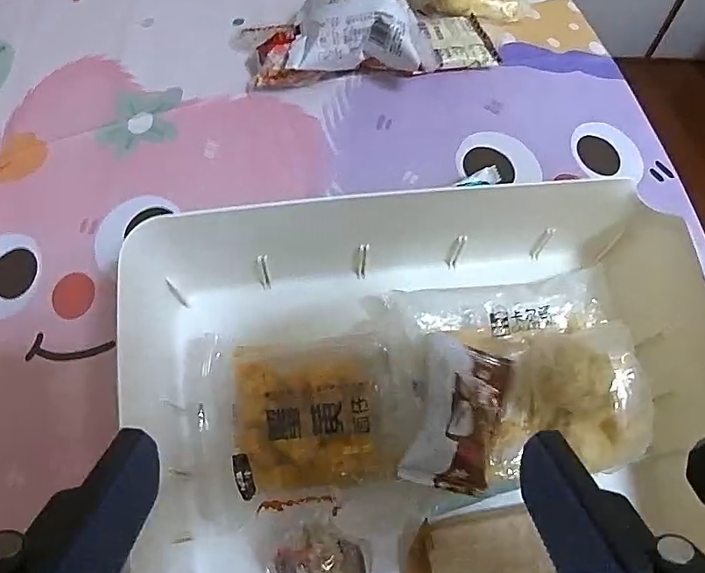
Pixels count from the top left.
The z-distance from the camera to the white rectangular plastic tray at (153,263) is 27.3 cm.
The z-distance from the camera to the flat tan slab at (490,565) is 26.7 cm.
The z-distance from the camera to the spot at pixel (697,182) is 123.2 cm.
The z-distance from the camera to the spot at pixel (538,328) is 30.6 cm.
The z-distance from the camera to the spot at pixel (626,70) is 136.3 cm.
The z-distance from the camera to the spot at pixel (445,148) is 38.3 cm.
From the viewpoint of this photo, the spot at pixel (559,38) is 44.2 cm away.
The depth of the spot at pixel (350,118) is 39.0 cm.
